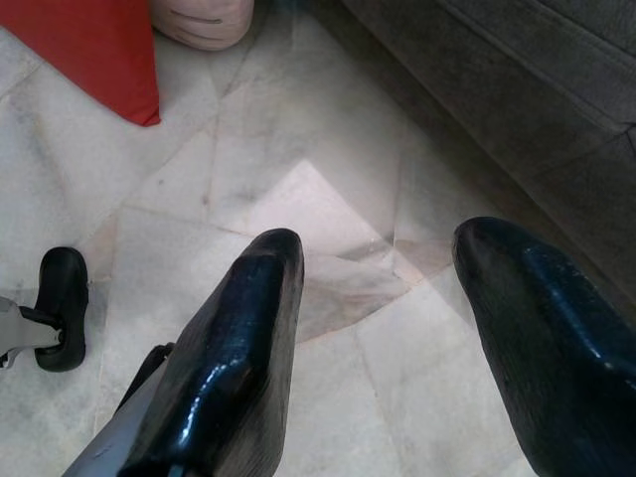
Q: distance between the spot at pixel (256,220) and the spot at pixel (183,308)?
(A) 123 mm (B) 191 mm
B
Q: distance between the spot at pixel (95,358) and the spot at pixel (575,176)?
(A) 433 mm (B) 717 mm
B
Q: distance between the spot at pixel (129,178) and the spot at pixel (43,158)?
(A) 147 mm (B) 70 mm (C) 34 mm
A
Depth reading at the spot at pixel (72,439)?
(A) 1179 mm (B) 641 mm
B
I'd like the distance from the camera to the spot at pixel (129,178).
(A) 998 mm (B) 471 mm (C) 686 mm
C
Which object has the greater depth, the spot at pixel (183,308) or the spot at pixel (575,176)?
(A) the spot at pixel (183,308) (B) the spot at pixel (575,176)
A
Say the depth of the spot at pixel (256,220).
(A) 1049 mm (B) 1575 mm (C) 699 mm
C
distance camera the spot at pixel (43,158)
(A) 680 mm (B) 1297 mm (C) 2475 mm (D) 4725 mm
A
